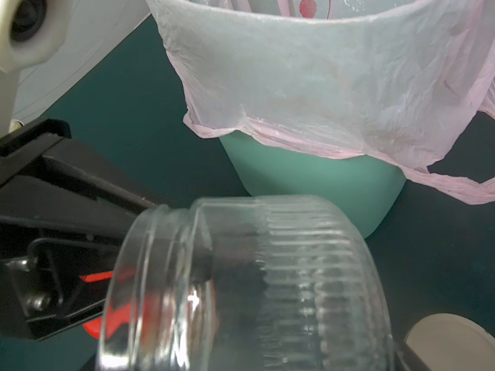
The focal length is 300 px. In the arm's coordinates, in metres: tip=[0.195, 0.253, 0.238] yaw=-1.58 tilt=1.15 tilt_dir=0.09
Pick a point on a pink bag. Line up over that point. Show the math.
Pink bag: pixel (342, 62)
Spot straight below the gripper: (250, 340)
Gap right in the image ~ 0.047 m
Gap up in the image ~ 0.101 m
Image right, in the arm's axes = (cos(yaw), sin(yaw)) = (cos(-1.58), sin(-1.58)) = (-0.009, -1.000)
Image up, in the arm's axes = (-sin(yaw), cos(yaw)) = (1.000, -0.009)
Move = gap right * image right + gap up * image up = 0.047 * (-0.009, -1.000) + 0.101 * (1.000, -0.009) = (0.101, -0.048) m
Goal = tip + move = (0.195, 0.253) + (0.101, -0.048) = (0.296, 0.205) m
Distance to move = sqrt(0.101**2 + (-0.048)**2) = 0.112 m
Lined up before the move (within 0.02 m)? 0.112 >= 0.02, so no
